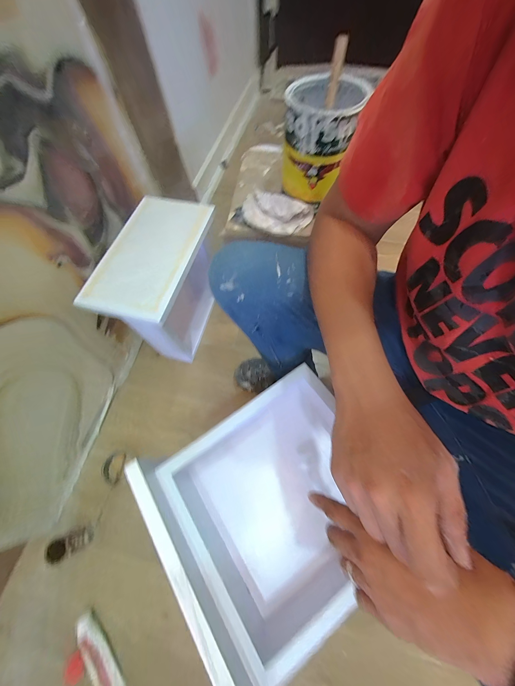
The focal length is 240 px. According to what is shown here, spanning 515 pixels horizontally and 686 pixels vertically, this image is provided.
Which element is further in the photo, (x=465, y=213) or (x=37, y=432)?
(x=37, y=432)

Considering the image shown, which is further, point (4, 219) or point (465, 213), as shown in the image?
point (4, 219)

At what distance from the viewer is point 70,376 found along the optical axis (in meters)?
0.604

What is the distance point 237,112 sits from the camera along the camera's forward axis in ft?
4.389

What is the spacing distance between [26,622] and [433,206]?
1.092 m

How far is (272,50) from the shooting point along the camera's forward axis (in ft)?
4.633

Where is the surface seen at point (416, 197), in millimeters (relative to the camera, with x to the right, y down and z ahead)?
(156, -143, 231)

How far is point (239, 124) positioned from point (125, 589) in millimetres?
2053

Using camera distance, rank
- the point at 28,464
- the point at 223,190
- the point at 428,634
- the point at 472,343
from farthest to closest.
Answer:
the point at 223,190
the point at 28,464
the point at 472,343
the point at 428,634

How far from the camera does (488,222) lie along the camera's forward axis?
0.184 m

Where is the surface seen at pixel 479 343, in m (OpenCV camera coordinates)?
(0.233, 0.001, 0.247)

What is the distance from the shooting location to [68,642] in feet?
1.782

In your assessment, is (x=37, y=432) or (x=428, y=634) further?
(x=37, y=432)

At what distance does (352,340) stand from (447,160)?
0.550 ft

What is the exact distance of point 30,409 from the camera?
1.752 feet

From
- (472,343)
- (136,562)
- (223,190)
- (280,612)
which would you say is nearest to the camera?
(472,343)

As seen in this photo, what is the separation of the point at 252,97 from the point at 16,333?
1860 mm

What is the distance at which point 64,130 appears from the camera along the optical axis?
0.468 meters

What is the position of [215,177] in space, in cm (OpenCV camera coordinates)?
(-21.0, -83.3, 118.4)

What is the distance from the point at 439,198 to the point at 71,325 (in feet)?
2.329

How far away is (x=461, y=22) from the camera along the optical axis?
14.5 centimetres

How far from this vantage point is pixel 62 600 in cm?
56.7

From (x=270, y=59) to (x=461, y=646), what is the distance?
2317 millimetres
